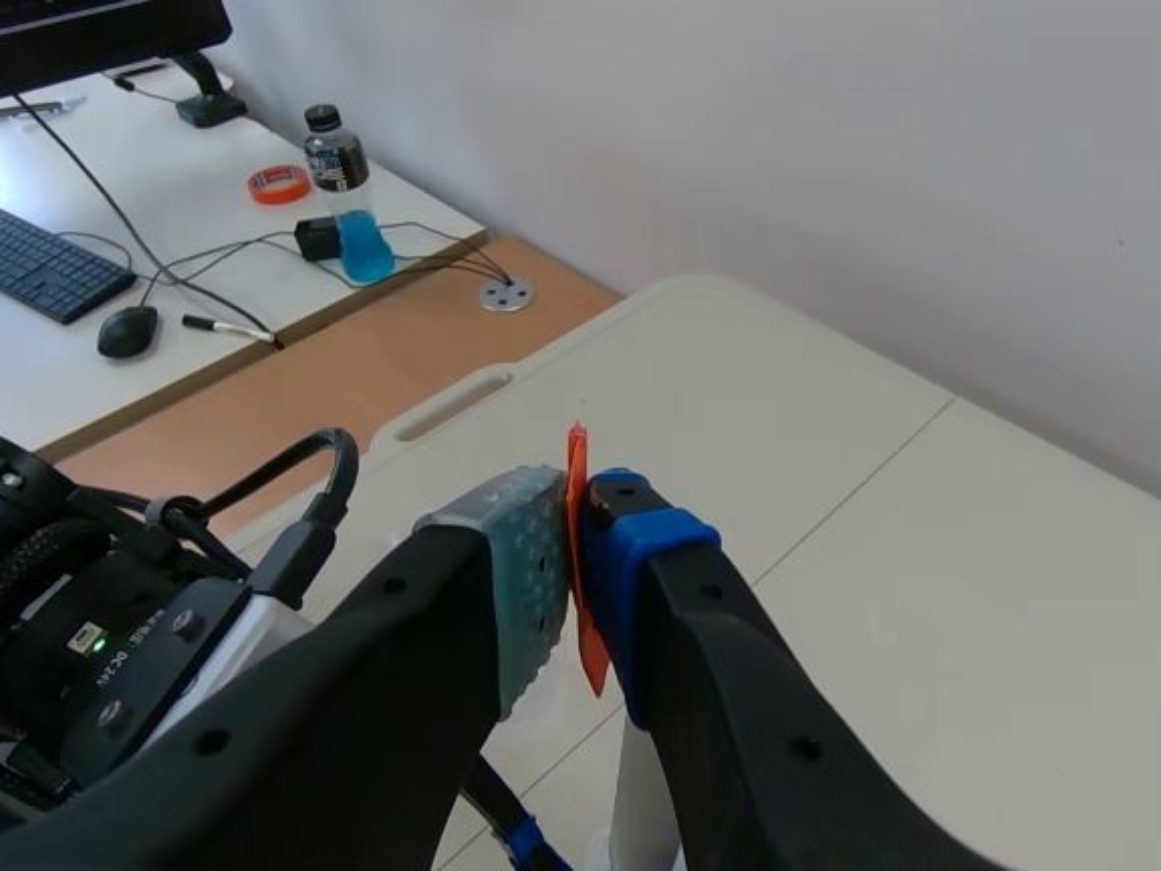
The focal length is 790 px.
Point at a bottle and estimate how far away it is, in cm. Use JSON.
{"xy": [333, 150], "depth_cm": 93.8}
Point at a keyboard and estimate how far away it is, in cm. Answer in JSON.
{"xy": [47, 273], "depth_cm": 107.1}
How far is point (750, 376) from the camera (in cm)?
61.3
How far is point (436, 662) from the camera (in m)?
0.09
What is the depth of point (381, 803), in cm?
7.9
